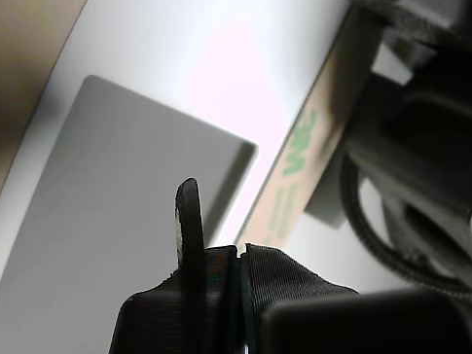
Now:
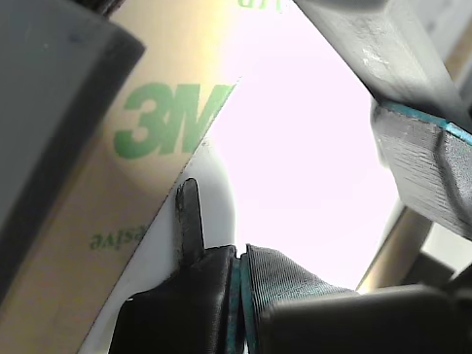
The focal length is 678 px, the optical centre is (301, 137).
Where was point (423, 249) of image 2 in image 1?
[373, 68]
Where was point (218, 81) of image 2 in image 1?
out of view
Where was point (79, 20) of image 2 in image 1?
out of view
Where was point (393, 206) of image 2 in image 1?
[332, 12]
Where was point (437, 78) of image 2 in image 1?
out of view
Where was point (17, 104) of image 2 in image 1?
out of view
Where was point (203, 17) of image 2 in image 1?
out of view
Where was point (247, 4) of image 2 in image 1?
out of view
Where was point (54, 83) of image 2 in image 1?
out of view
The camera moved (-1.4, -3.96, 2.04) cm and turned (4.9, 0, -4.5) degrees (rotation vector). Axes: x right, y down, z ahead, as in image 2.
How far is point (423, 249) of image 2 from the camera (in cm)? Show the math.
Same point in image 1: (373, 68)
Lens distortion: small
Without the rotation = (373, 68) rotated by (-4.9, 0, 4.5) degrees = (376, 132)
Parallax in y = 132 - 249 = -117 px
Pixels from centre = 132 - 137 = -5 px
Depth = (focal length * move down - pixels from centre * move ahead) / parallax = (678 * (-3.96) - (-5) * 2.04) / (-117) = (-2684.88 - (-10.2)) / (-117) = -2674.68 / (-117) = 22.9 cm
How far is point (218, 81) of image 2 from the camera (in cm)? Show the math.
Same point in image 1: out of view, so can't triangulate
Depth by eye: about 10.5 cm
